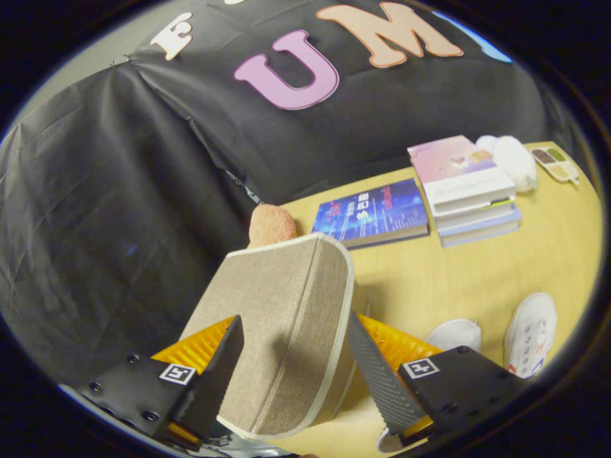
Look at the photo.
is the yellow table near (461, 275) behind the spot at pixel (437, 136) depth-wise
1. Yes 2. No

2.

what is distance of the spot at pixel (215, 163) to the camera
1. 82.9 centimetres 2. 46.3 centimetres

1.

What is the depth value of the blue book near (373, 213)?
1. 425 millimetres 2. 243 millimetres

1.

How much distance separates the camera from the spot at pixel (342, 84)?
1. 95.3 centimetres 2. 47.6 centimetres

2.

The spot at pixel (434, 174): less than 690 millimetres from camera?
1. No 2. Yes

2.

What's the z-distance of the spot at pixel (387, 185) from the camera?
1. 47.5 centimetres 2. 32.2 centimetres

1.

